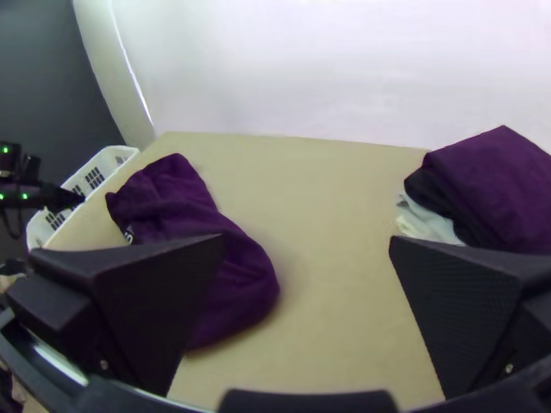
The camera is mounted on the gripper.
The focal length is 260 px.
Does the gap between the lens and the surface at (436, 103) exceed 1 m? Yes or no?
no

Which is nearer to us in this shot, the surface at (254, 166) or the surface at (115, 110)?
the surface at (254, 166)

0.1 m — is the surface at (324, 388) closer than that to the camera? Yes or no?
no

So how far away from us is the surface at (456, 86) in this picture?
approx. 0.420 m

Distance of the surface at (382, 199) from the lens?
approx. 0.398 m

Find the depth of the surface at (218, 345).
approx. 0.295 m

